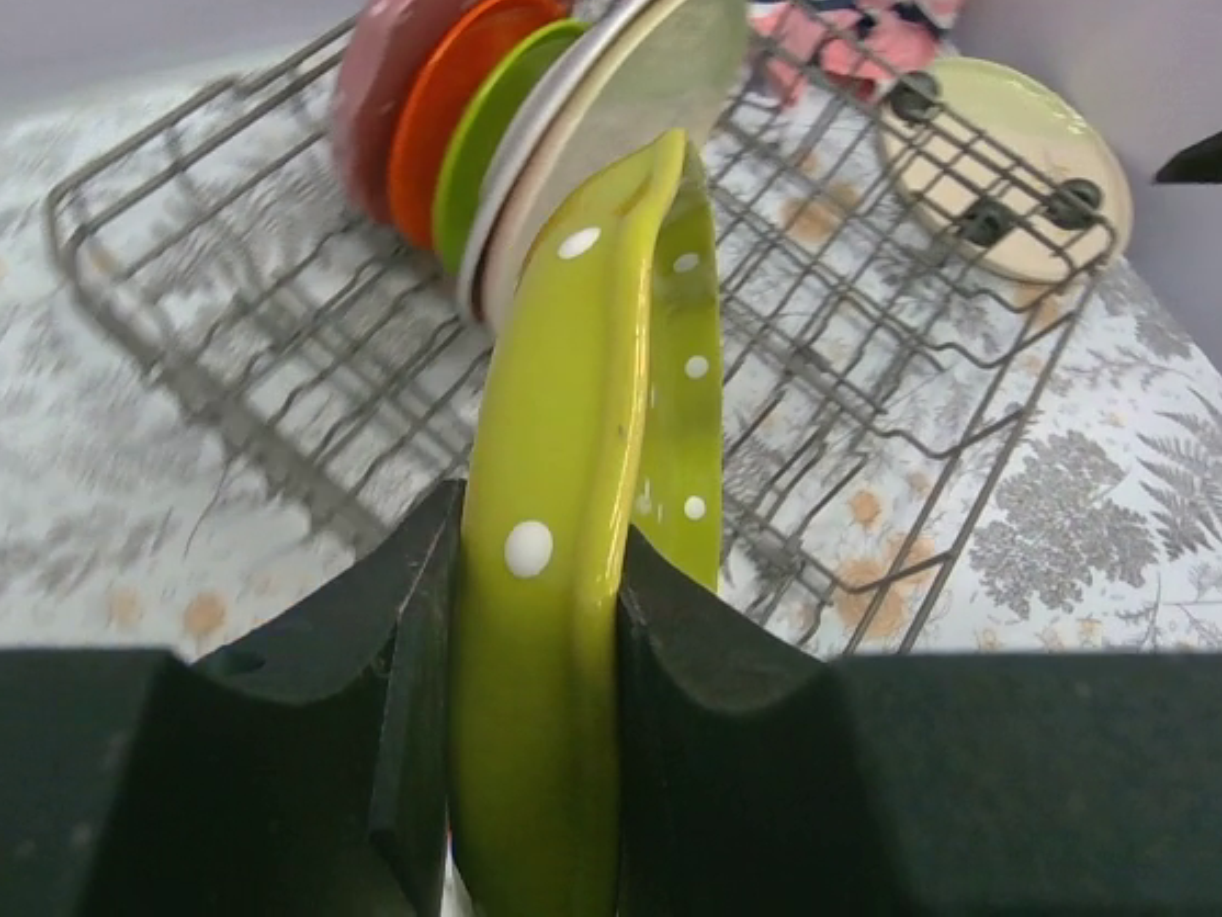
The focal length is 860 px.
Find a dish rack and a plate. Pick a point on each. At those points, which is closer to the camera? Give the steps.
Dish rack: pixel (887, 367), depth: about 55.9 cm
Plate: pixel (488, 128), depth: about 41.4 cm
Compare the depths: 41.4 < 55.9
Closer: plate
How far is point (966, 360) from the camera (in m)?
0.580
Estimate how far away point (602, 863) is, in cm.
9.7
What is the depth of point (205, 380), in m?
0.458
